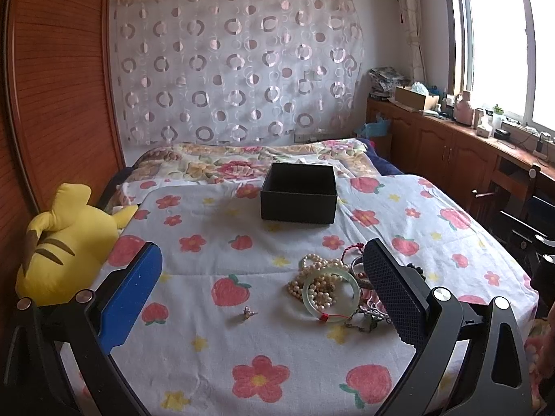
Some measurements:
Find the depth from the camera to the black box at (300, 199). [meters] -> roughly 0.399 meters
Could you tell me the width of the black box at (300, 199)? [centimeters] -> roughly 12.4 centimeters
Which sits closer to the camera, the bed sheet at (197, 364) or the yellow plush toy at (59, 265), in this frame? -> the bed sheet
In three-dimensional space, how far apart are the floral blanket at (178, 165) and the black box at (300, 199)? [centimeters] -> roughly 101.1 centimeters
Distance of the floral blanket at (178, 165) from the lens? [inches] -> roughly 50.0 inches
